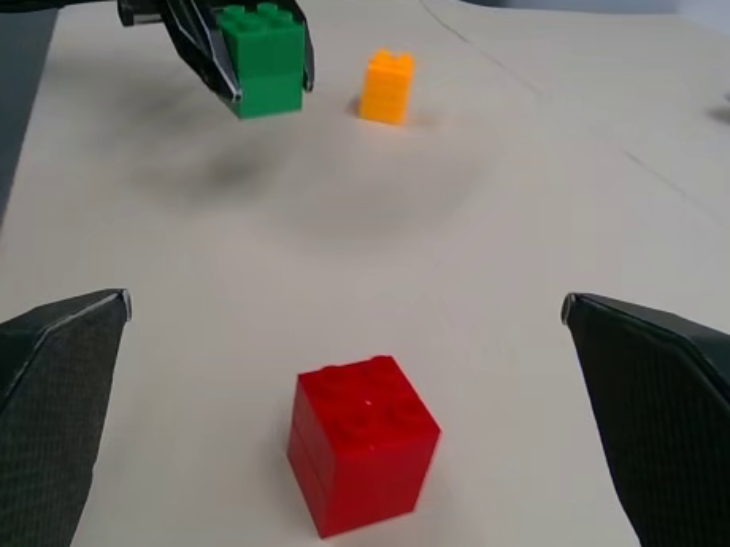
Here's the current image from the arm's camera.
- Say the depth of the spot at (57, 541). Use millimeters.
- approximately 71 mm
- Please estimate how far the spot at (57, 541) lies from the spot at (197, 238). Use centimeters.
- approximately 21.6 cm
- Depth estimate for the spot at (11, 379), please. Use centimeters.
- approximately 6.2 cm
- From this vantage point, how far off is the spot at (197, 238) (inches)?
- approximately 10.9 in
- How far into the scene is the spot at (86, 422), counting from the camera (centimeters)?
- approximately 8.1 cm
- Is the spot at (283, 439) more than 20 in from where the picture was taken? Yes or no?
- no
